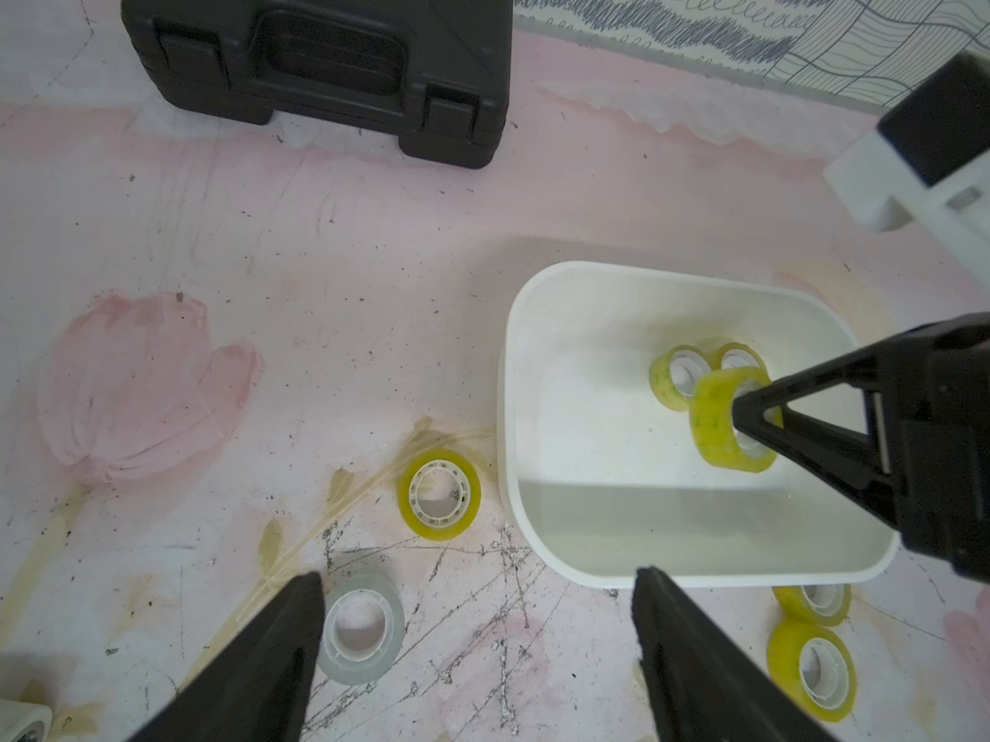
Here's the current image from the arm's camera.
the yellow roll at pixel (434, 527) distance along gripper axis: 4 inches
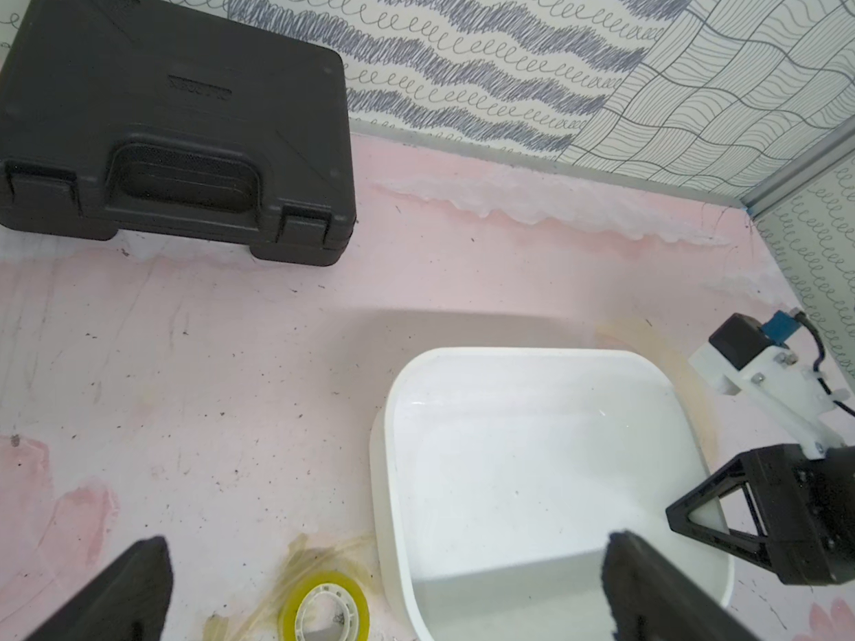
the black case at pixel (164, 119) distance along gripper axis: 11 inches
